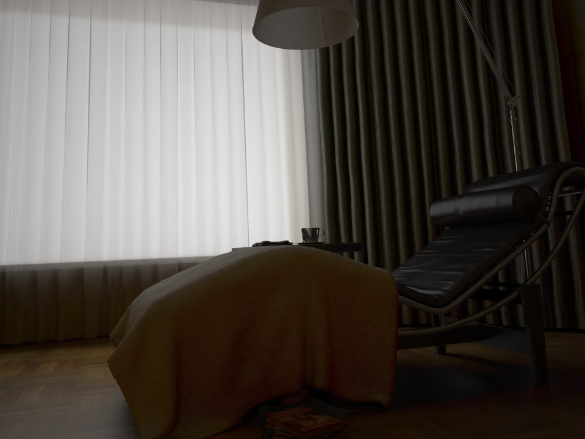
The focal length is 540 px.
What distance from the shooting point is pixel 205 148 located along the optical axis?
3500 millimetres

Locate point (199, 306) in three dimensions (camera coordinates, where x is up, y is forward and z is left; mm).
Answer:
(-251, 1586, 269)

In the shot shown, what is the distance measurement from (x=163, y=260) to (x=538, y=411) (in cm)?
229

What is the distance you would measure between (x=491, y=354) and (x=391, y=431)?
44.5 inches

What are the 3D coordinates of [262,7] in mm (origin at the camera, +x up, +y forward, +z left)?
(849, 2098, 120)

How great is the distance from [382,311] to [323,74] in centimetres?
229

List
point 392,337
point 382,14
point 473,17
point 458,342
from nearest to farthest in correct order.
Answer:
point 392,337 → point 458,342 → point 473,17 → point 382,14

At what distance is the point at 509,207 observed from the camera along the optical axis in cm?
203

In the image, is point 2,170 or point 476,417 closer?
point 476,417

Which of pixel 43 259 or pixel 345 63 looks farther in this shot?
pixel 345 63

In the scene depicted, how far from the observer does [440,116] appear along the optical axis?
3.33 meters

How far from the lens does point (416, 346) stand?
7.04ft

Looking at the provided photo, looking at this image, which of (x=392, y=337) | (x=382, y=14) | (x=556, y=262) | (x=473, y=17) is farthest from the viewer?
(x=382, y=14)

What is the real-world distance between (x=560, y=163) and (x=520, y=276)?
113 centimetres

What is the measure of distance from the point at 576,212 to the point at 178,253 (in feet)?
7.43

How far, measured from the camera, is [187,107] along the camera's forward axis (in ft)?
11.4

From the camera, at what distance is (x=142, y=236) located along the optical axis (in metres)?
3.32

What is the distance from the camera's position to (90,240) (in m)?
3.21

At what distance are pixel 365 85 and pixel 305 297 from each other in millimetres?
2216

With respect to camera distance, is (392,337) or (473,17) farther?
(473,17)

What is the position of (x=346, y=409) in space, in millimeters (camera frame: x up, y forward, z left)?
(-587, 1732, -166)

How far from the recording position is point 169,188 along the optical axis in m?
3.40

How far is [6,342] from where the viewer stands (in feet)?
10.1
